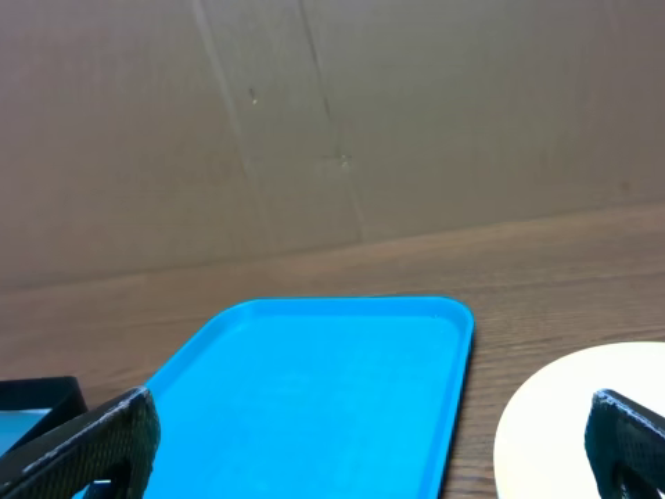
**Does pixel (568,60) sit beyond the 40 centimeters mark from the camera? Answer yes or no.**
Yes.

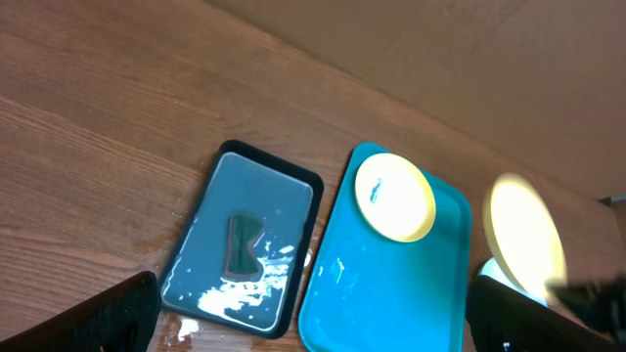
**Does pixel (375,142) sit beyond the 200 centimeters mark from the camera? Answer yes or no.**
No.

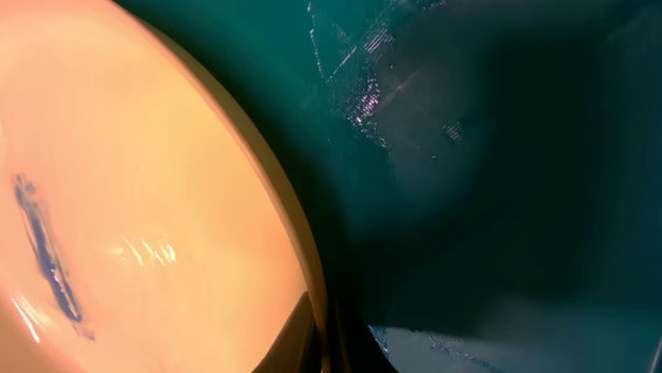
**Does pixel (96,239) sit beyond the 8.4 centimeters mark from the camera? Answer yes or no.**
Yes.

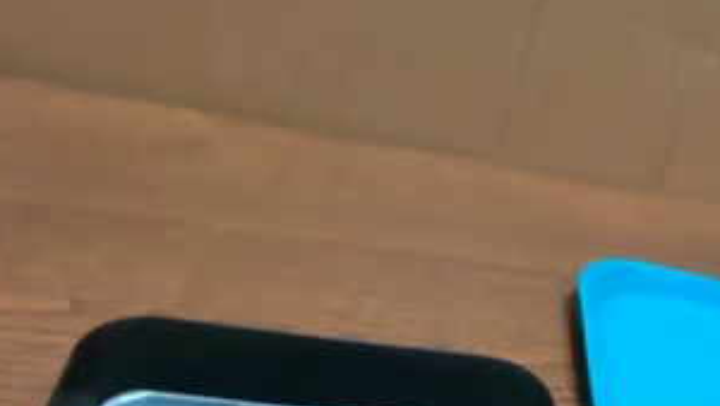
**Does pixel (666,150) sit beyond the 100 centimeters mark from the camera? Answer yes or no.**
No.

